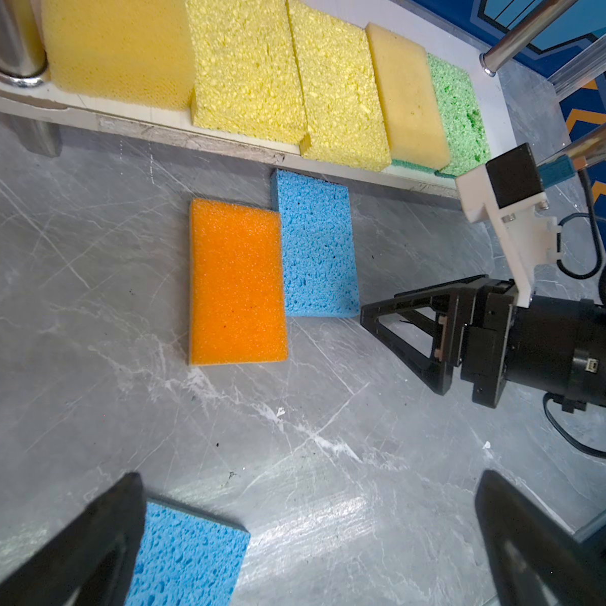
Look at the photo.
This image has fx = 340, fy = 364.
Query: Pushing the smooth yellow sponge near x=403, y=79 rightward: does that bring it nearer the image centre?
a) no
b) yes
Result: a)
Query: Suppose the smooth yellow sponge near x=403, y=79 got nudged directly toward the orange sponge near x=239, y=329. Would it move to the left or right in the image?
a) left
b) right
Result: a)
